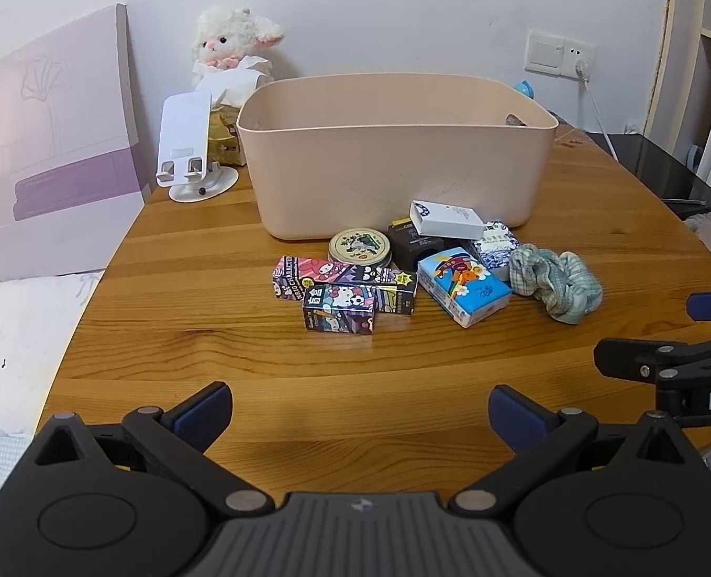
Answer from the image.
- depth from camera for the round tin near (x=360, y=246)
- about 33.1 cm
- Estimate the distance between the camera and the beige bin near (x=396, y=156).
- about 29.7 cm
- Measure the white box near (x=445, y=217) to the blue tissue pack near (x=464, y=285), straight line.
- about 6.4 cm
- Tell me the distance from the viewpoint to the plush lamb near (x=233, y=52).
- about 52.8 cm
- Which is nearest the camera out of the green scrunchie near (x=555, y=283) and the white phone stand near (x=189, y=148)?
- the green scrunchie
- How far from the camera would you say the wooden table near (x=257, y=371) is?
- about 26.5 cm
